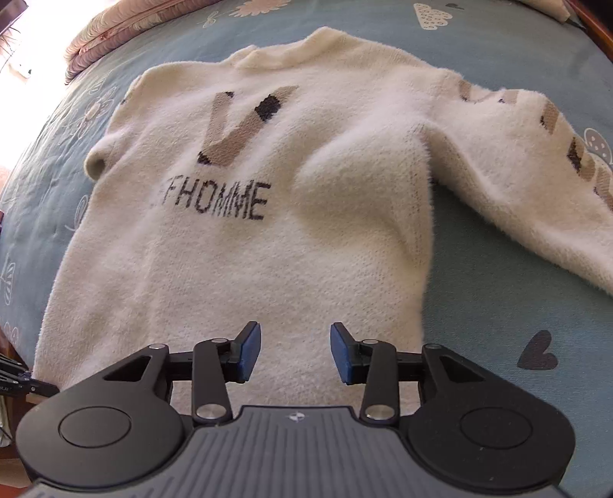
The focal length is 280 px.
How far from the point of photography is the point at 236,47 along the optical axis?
0.398 meters

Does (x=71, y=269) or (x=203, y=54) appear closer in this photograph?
(x=71, y=269)

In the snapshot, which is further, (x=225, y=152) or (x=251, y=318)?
(x=225, y=152)

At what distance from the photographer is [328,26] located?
0.355 m

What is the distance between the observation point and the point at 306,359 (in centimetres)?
20.8

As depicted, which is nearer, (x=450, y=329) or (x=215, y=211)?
(x=450, y=329)

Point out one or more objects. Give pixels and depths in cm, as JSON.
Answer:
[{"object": "blue-grey bedspread", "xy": [498, 299], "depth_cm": 18.4}]

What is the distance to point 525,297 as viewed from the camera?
0.177 m

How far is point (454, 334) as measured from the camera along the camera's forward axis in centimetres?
18.7

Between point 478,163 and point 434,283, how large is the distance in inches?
4.17

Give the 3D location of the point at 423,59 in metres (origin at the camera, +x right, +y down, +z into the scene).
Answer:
(0.167, -0.268, 0.278)

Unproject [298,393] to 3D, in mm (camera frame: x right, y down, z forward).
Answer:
(2, 97, 201)

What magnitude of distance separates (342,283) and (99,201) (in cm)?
34.5

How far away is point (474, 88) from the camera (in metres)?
0.235

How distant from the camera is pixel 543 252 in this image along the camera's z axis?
16.9cm

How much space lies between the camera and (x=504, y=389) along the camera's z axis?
0.192 feet

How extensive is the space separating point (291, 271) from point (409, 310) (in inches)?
3.82

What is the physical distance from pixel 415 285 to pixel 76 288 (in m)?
0.379
